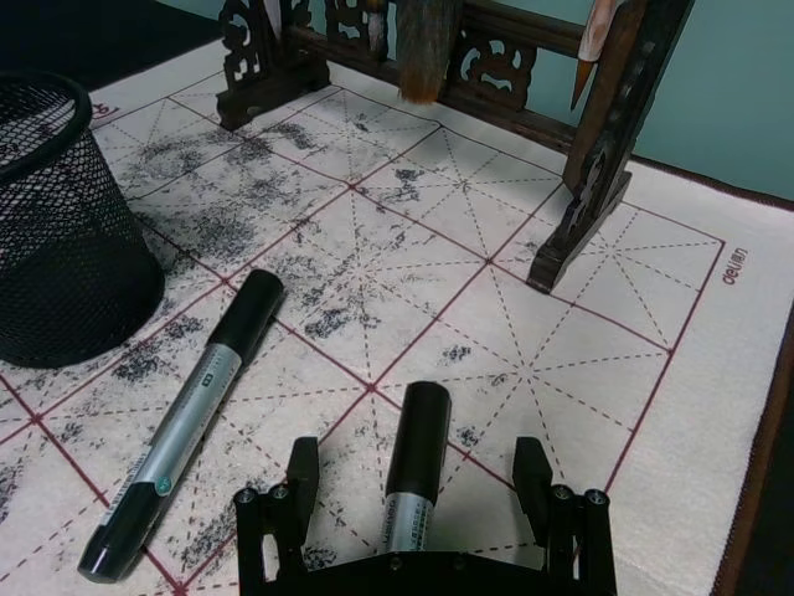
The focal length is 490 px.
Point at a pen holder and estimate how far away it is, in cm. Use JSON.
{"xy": [56, 236], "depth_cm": 18.2}
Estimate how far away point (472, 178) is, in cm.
31.5
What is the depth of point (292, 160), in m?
0.326
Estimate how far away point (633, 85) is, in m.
0.201
